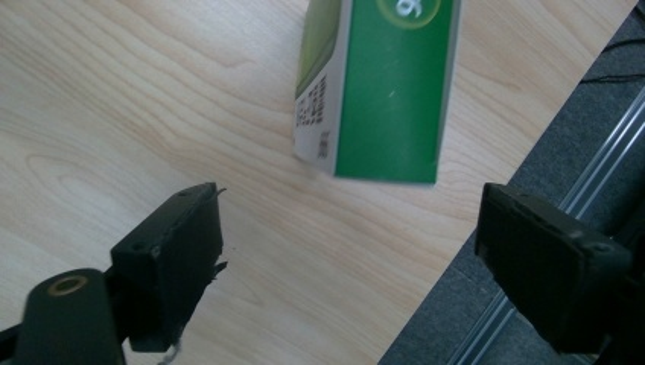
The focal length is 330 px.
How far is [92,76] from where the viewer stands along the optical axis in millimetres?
200

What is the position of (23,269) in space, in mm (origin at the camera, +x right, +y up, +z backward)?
(-191, -56, -210)

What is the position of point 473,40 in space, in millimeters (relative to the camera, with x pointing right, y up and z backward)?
(105, 98, -227)

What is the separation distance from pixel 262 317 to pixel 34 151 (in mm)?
180

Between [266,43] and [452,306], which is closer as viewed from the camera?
[266,43]

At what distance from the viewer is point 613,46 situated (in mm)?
922

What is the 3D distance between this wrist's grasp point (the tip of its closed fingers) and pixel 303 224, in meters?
0.121

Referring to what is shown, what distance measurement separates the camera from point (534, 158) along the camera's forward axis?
0.945m

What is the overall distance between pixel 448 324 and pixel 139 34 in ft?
3.672

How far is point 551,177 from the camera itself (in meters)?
0.960

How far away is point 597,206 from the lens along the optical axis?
0.989m

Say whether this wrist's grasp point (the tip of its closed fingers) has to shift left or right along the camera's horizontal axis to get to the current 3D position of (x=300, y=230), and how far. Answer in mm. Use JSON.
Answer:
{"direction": "left", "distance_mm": 24}

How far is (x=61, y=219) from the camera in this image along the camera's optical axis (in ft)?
0.685

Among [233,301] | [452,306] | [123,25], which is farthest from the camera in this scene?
[452,306]

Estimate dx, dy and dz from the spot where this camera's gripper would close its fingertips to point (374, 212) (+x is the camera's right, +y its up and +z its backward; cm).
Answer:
(2.9, -1.5, -12.2)

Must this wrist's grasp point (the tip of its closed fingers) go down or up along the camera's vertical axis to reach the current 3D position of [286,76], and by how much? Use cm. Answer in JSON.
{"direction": "up", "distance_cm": 7.5}

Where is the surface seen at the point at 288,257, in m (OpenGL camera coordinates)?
(-0.023, -0.053, -0.231)

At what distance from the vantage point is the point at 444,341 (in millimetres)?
1047

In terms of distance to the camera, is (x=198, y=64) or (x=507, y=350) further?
(x=507, y=350)

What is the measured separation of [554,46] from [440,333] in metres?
1.012

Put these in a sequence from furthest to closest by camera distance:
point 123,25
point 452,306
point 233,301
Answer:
1. point 452,306
2. point 233,301
3. point 123,25

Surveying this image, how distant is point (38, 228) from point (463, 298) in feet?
3.552

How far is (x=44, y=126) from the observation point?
20.1 cm

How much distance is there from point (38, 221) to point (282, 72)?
0.181 meters

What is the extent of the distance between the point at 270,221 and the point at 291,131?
6.2cm

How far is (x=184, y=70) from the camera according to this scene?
0.206m

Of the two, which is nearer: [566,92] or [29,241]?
[29,241]
